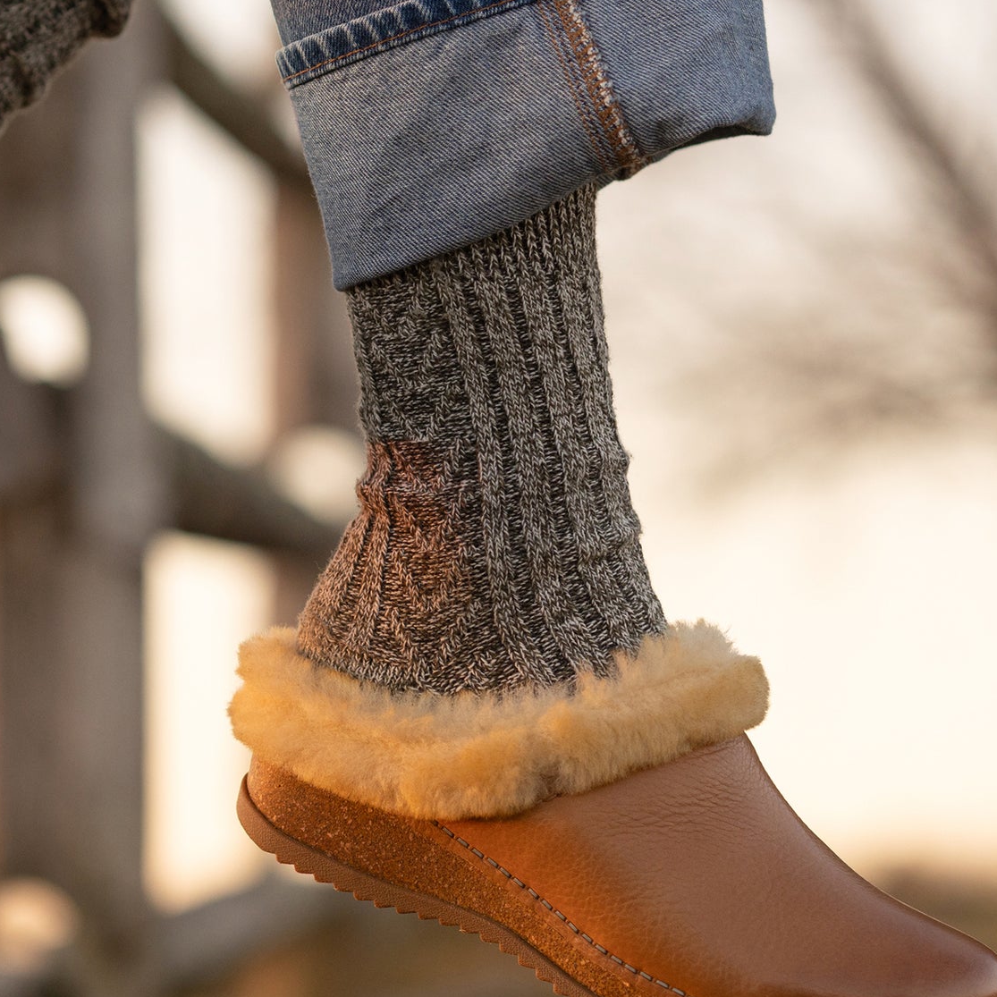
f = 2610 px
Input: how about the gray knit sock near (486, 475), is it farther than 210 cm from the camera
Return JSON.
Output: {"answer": false}
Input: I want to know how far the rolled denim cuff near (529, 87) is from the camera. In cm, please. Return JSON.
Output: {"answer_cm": 80.5}
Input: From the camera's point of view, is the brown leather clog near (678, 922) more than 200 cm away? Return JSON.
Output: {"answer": false}
